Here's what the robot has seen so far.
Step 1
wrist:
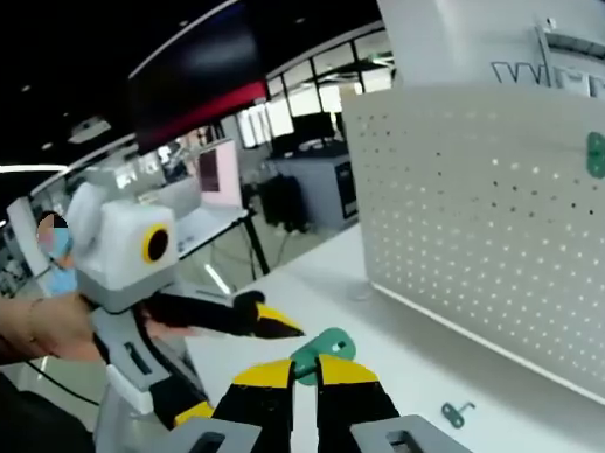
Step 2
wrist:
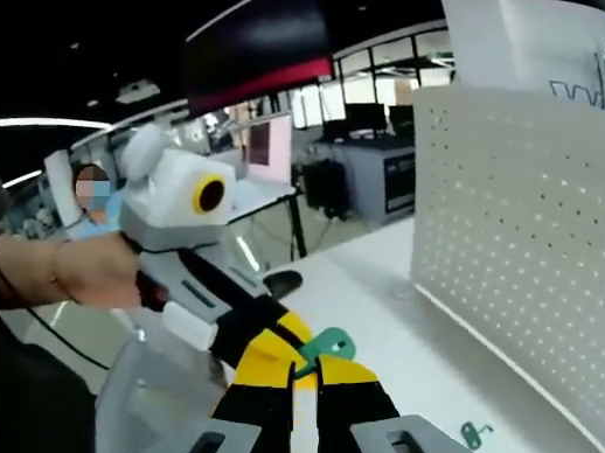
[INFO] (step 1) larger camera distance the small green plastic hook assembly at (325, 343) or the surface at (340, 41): surface at (340, 41)
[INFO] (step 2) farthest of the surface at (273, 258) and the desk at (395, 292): surface at (273, 258)
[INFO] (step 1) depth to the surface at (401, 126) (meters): 0.30
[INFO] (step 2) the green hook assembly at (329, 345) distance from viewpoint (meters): 0.13
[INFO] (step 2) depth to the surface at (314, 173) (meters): 2.69
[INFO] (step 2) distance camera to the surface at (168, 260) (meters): 0.14
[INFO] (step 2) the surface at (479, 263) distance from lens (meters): 0.29
